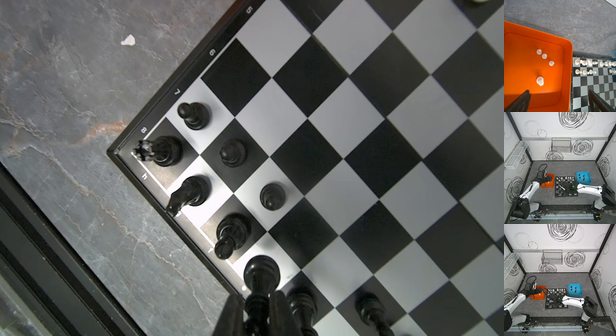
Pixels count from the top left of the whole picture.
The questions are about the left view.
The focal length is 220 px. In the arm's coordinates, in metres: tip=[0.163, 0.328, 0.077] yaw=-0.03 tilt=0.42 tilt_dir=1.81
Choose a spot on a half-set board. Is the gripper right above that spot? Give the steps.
Half-set board: at (426, 150)
Spot straight below the gripper: (251, 302)
Error right in the image ≈ 0.097 m
Error up in the image ≈ 0.061 m
Image right, in the arm's axes = (cos(yaw), sin(yaw)) = (cos(-0.03), sin(-0.03)) = (1.000, -0.030)
Image up, in the arm's axes = (-sin(yaw), cos(yaw)) = (0.030, 1.000)
Move = error right · image right + error up · image up = 0.097 · (1.000, -0.030) + 0.061 · (0.030, 1.000) = (0.099, 0.058) m
New position = tip + move = (0.163, 0.328) + (0.099, 0.058) = (0.262, 0.386) m
Length of the move = √(0.099² + 0.058²) = 0.115 m
Lined up (within 0.02 m)? 0.115 ≥ 0.02, so no
